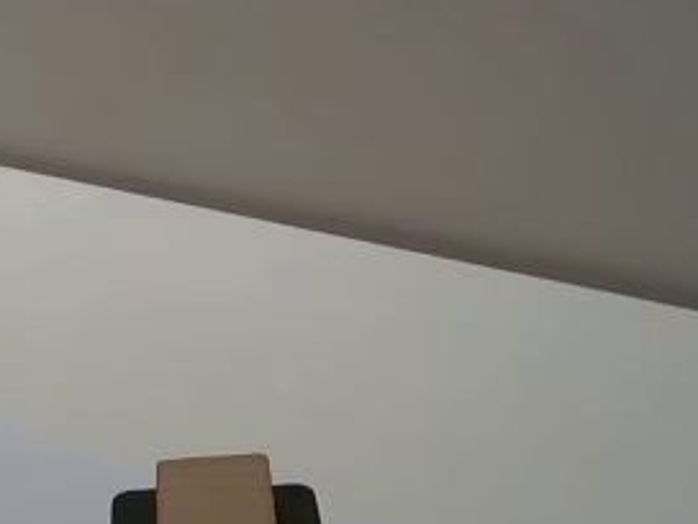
- Report the depth value at the spot at <591, 368>. In millimetres, please.
- around 347 mm
- Report the depth value at the spot at <499, 422>. In millimetres, please.
- around 328 mm
- Report the depth value at the spot at <96, 193>. In millimetres, please.
- around 424 mm
- Report the depth value at the spot at <150, 237>. In millimetres, please.
- around 399 mm
